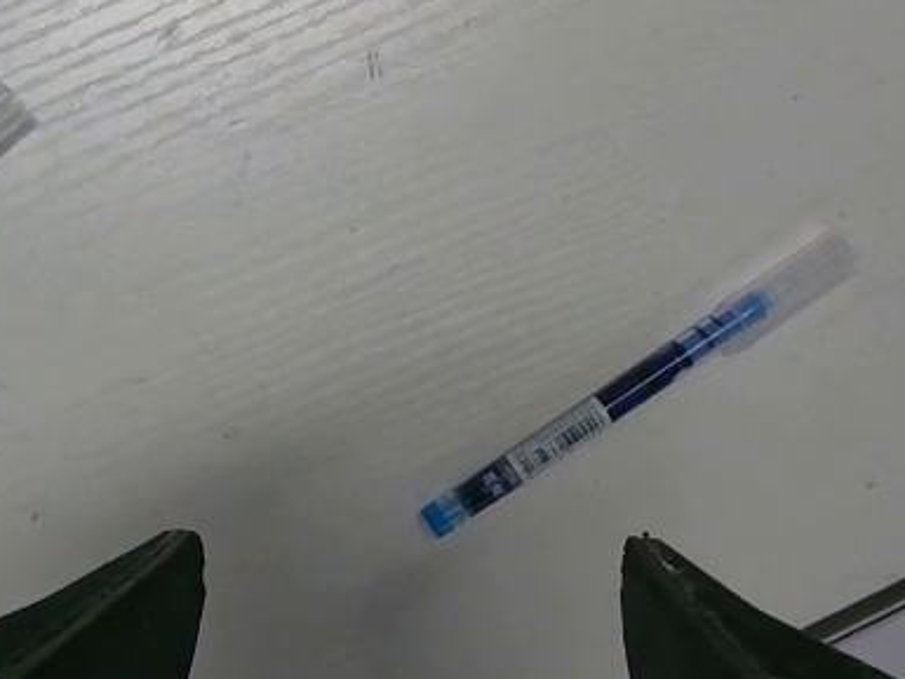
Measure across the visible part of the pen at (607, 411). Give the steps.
Real size ≈ 14.5 cm
Edge pixels: (433, 532), (849, 245)
Size in the image = √((849 − 433)² + (532 − 245)²) = 505 px
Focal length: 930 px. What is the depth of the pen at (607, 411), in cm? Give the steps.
Depth = focal length × real size / size in the image = 930 × 14.5 / 505 = 26.7 cm
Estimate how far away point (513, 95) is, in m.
0.235
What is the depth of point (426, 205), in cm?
23.8
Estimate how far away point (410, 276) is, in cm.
24.2
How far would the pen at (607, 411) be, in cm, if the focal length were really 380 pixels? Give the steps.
Depth = focal length × real size / size in the image = 380 × 14.5 / 505 = 10.9 cm
